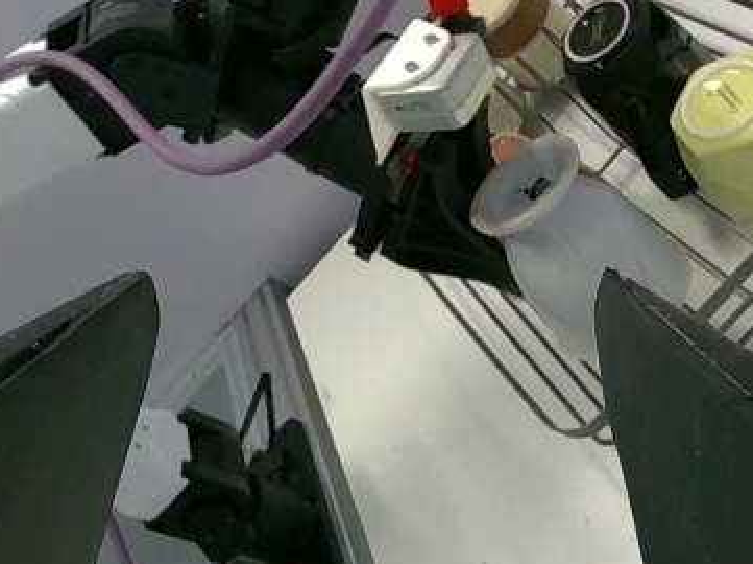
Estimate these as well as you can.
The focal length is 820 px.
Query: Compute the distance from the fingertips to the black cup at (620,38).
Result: Close to 38.7 cm.
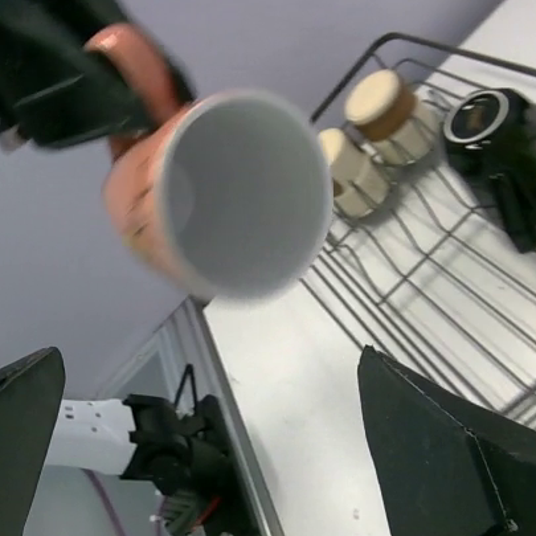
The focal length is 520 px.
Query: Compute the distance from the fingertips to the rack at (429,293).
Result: Close to 43.5 cm.
